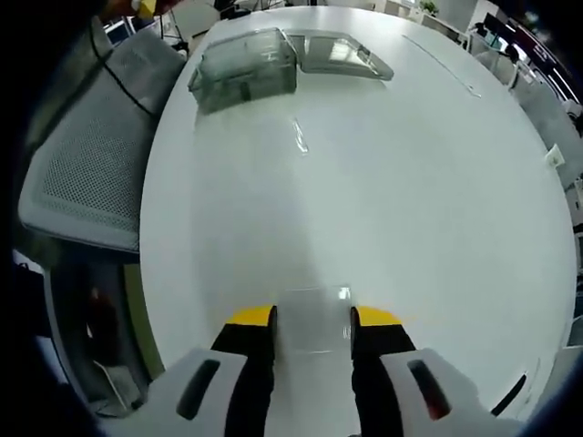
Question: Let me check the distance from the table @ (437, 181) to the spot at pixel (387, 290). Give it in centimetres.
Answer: Roughly 11.4cm.

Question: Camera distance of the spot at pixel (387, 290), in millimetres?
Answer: The spot at pixel (387, 290) sits about 125mm away.

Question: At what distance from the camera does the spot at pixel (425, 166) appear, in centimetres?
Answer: Approximately 15.5cm.

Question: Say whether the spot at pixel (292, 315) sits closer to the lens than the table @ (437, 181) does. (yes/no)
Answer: Yes.

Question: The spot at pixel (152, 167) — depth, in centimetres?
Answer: About 15.9cm from the camera.

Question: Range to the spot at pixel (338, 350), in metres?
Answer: Around 0.113m.

